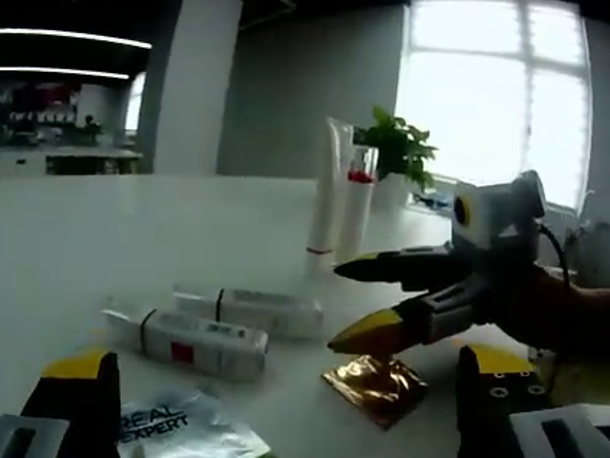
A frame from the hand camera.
Between the white table near [27, 269] and the gold foil sachet near [376, 384], the one closer to the camera is the gold foil sachet.
Ranking the plain white tube near [322, 204] and the potted plant near [396, 147] by depth, the farther comes out as the potted plant.
In this image, the depth of point [178, 25] is roughly 2.20 m.
Along the camera's viewing axis, point [379, 299] is 0.33 m out.
